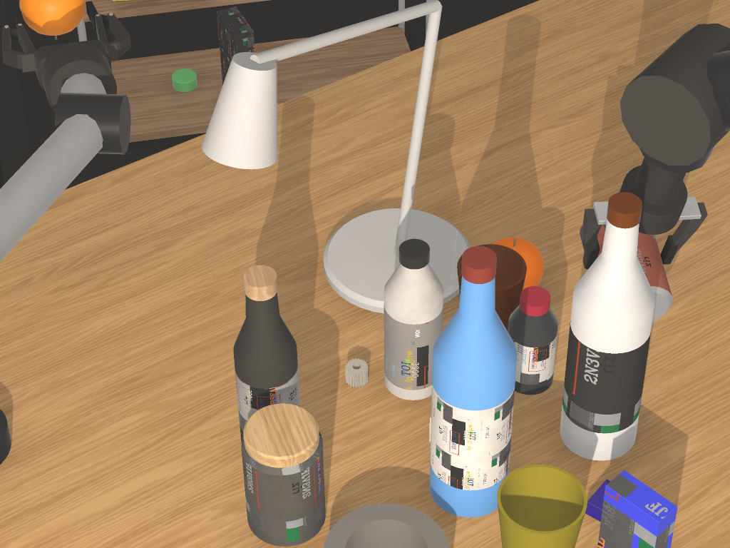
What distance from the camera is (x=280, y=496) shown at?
158.2 cm

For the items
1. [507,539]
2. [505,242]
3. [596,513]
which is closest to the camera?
[507,539]

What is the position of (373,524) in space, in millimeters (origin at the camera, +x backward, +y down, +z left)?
(-1603, 232, -8)

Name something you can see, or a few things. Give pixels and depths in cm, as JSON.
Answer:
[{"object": "jar", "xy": [284, 474], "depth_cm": 156.3}, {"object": "bottle", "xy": [608, 342], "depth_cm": 160.3}]

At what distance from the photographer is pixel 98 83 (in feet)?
5.958

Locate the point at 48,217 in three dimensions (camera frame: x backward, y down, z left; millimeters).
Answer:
(-1993, -64, 363)

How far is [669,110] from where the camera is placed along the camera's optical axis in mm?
1516

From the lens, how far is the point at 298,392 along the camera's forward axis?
1672mm

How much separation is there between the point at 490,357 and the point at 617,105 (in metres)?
0.698

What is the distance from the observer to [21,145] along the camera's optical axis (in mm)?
3089

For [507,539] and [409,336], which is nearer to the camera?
[507,539]

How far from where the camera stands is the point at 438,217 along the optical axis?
195.9 centimetres

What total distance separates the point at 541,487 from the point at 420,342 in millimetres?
216

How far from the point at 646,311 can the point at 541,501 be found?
20.0cm

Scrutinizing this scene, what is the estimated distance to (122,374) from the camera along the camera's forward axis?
5.931ft

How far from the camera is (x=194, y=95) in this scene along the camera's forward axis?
3.421 m

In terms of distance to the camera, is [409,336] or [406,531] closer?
[406,531]

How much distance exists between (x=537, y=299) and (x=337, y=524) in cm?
30.9
